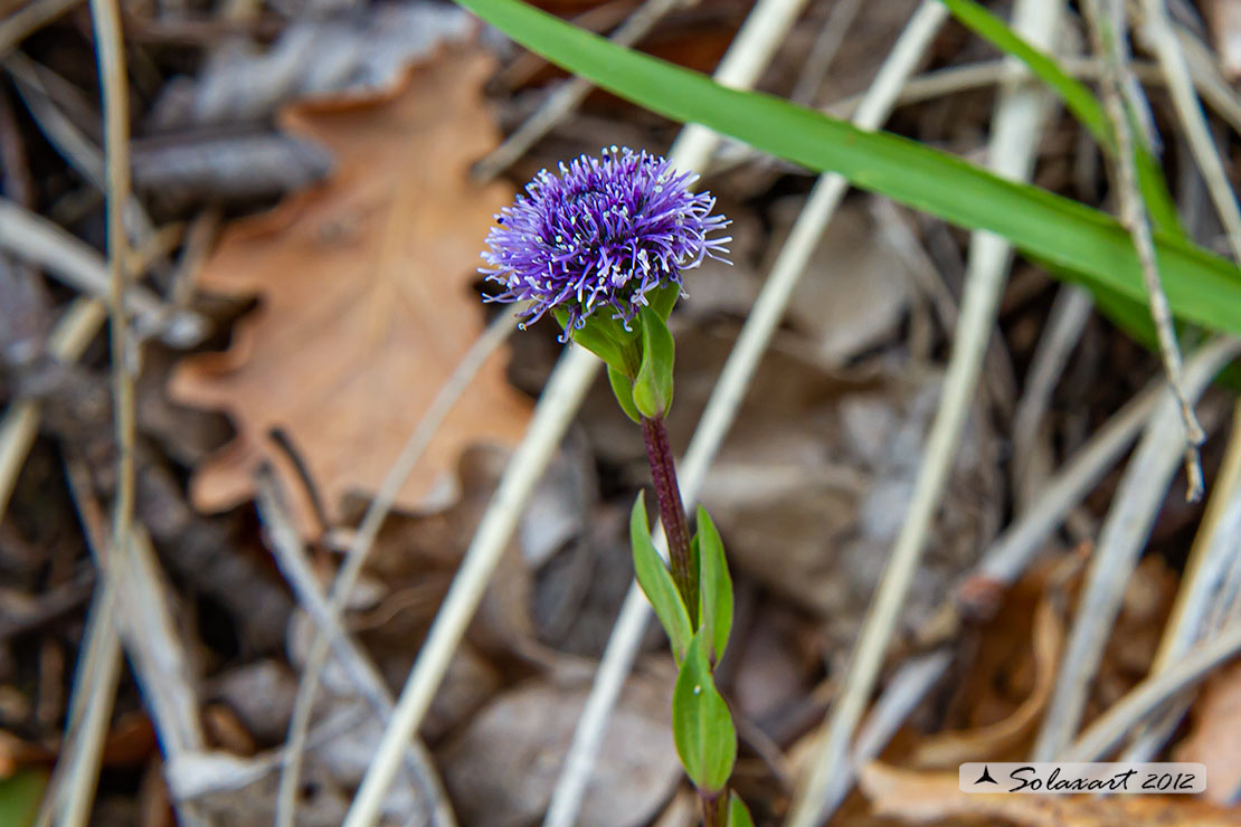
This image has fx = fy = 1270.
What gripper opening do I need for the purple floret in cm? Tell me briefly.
Around 2 cm across.
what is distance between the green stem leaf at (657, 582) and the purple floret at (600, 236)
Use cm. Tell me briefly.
Straight line: 3 cm.
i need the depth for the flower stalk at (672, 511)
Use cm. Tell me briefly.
Depth: 10 cm.
